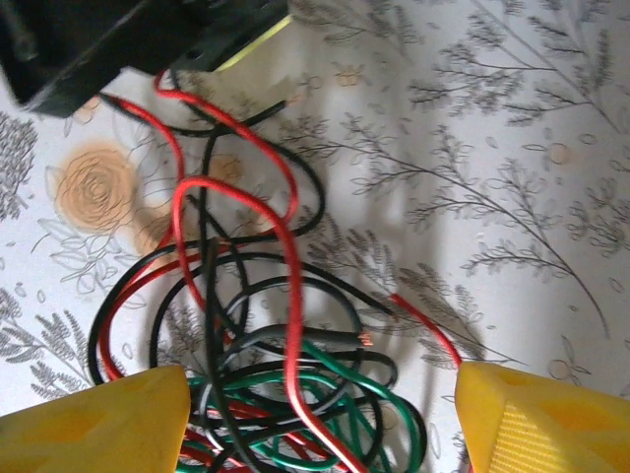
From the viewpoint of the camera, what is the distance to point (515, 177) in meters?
0.162

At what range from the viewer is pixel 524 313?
15.7cm

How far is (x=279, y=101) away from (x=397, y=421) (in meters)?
0.145

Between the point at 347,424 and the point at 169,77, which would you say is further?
the point at 169,77

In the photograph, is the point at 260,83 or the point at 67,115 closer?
the point at 67,115

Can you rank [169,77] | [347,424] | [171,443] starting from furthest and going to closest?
[169,77] > [347,424] > [171,443]

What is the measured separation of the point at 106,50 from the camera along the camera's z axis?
76mm

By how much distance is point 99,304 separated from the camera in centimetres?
16.9

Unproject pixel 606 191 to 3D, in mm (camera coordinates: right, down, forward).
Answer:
(121, -19, 159)

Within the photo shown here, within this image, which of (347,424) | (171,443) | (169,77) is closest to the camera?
(171,443)

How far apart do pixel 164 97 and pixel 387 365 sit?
0.500ft

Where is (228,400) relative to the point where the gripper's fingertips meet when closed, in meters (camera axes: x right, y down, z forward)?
(-0.036, 0.028, 0.055)

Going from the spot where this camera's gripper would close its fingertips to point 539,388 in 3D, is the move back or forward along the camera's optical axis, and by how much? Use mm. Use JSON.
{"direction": "back", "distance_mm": 19}

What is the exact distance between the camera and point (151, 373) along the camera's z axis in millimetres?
85

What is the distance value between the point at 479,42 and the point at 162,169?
5.96 inches

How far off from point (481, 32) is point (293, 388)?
16.6 centimetres

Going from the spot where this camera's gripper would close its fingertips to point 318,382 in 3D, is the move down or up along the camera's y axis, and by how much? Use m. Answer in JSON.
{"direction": "down", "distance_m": 0.023}

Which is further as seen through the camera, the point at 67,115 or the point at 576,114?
the point at 576,114

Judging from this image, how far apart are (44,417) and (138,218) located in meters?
0.116

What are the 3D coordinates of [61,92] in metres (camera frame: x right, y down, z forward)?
(-0.054, -0.030, 0.080)

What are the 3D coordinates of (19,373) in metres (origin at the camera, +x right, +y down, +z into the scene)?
(-0.133, 0.061, 0.169)

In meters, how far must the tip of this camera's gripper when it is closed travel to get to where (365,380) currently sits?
0.049

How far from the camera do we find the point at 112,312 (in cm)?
15.5

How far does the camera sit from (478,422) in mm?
82

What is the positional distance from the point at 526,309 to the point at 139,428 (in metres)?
0.148

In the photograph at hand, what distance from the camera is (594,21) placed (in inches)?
6.48

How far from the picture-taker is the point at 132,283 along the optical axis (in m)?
0.163
